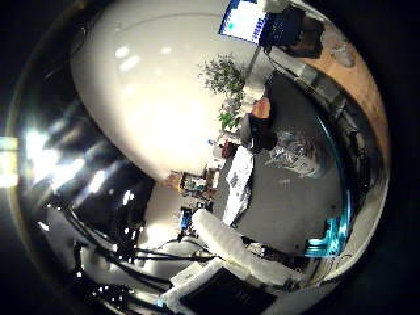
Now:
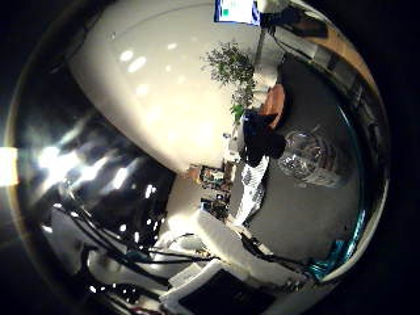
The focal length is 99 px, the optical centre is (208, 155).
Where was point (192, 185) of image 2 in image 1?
[171, 193]
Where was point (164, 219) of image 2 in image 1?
[143, 228]
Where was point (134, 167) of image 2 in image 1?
[113, 170]
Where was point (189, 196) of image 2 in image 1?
[168, 204]
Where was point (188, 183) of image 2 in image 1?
[167, 190]
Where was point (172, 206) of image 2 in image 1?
[151, 215]
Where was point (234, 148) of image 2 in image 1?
[218, 155]
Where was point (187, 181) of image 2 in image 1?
[166, 189]
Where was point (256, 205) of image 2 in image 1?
[244, 205]
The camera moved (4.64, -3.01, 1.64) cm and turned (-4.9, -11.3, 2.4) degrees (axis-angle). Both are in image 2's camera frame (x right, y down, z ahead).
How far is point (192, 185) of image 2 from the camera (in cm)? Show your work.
In image 1: (171, 193)
Lens distortion: small
Without the rotation = (171, 193) rotated by (4.9, 11.3, -2.4) degrees = (194, 183)
Disparity in x = 194 - 192 = 2 px, too small to triangulate
Estimated depth ≈ 584.2 cm
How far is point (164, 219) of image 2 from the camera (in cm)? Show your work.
In image 1: (143, 228)
Lens distortion: too large to triangulate
Estimated depth ≈ 507.4 cm
